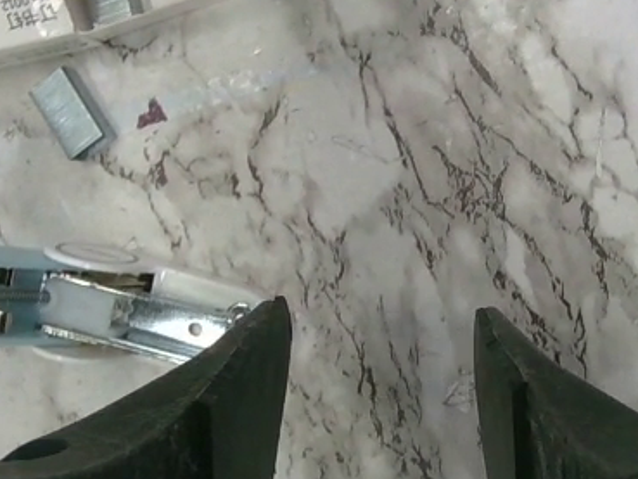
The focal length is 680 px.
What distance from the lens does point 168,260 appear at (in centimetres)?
20.1

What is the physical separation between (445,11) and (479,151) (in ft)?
0.125

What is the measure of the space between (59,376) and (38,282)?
43 millimetres

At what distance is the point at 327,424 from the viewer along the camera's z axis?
19.1 centimetres

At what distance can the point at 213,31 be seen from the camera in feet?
0.632

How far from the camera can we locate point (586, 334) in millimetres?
170

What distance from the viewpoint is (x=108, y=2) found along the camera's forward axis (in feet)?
0.628

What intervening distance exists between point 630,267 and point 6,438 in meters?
0.190

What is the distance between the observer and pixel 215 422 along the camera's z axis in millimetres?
96

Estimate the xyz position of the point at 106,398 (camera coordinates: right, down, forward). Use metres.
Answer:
(-0.062, 0.047, 0.209)

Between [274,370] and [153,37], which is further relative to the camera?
[153,37]

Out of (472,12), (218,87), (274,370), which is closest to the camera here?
(274,370)

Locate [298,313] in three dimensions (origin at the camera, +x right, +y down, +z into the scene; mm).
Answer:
(-5, 21, 191)

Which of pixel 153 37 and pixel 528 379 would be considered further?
pixel 153 37

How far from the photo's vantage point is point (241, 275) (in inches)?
7.68

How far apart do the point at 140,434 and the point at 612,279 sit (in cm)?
12.8

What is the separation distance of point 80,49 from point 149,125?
2.9 cm

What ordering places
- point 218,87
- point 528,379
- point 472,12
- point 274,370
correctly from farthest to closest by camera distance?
point 218,87 → point 472,12 → point 274,370 → point 528,379

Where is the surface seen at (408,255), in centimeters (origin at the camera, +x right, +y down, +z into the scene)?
(2.4, 0.4, 18.1)

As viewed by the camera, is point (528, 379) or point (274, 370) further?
point (274, 370)

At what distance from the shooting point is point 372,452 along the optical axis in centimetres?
18.8

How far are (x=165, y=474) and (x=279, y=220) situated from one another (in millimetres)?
117

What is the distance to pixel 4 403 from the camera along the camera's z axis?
21.8 centimetres
